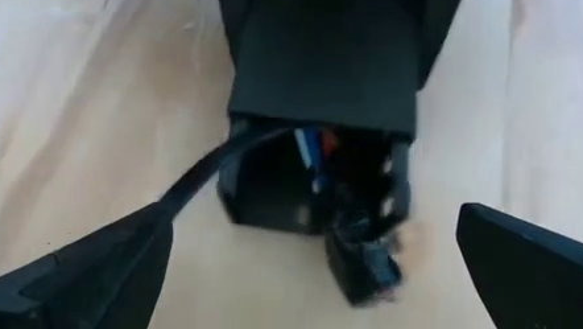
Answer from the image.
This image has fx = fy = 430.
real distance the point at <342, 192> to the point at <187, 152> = 6.0cm
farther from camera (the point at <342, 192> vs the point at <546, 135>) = The point at <546, 135>
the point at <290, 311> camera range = 15.0cm
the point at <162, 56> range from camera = 17.1cm
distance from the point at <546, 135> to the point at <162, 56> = 16.8cm
